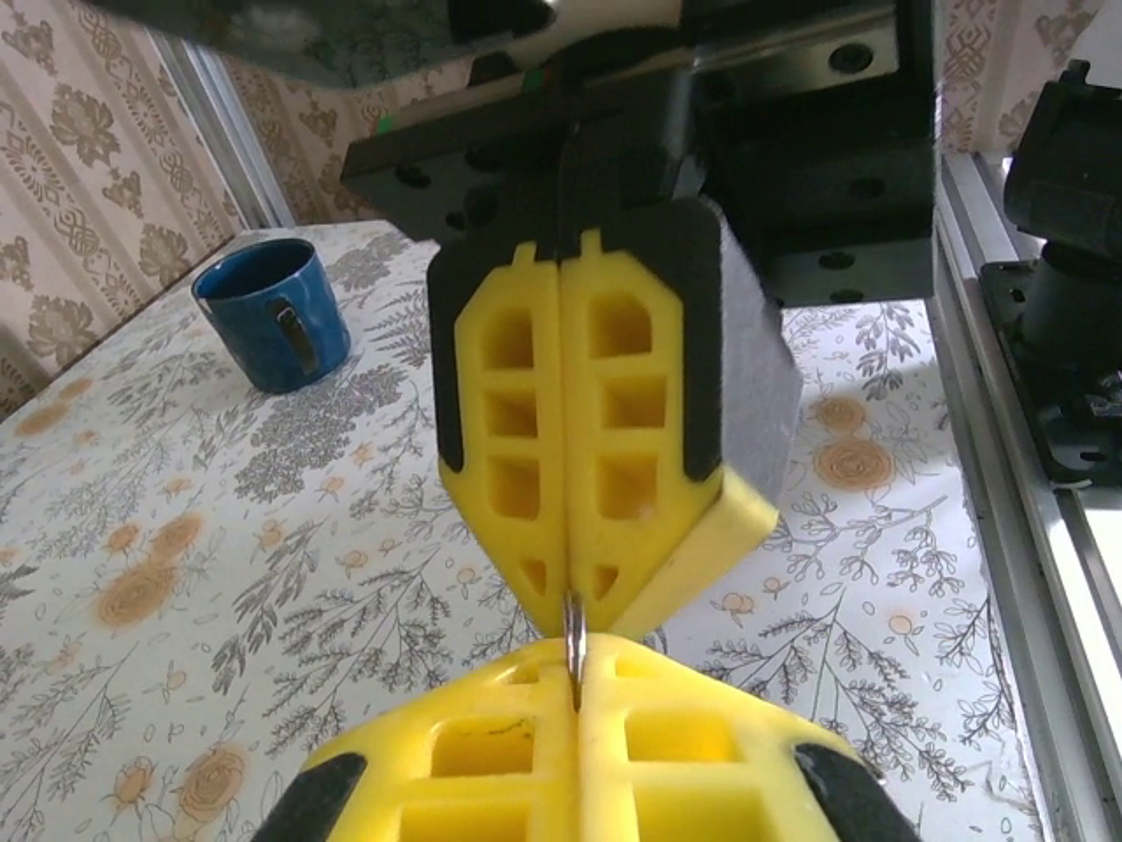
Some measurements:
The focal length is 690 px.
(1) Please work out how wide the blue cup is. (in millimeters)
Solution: 83 mm
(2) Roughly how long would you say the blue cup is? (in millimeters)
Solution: 116 mm
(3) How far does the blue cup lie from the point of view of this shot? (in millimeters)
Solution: 454 mm
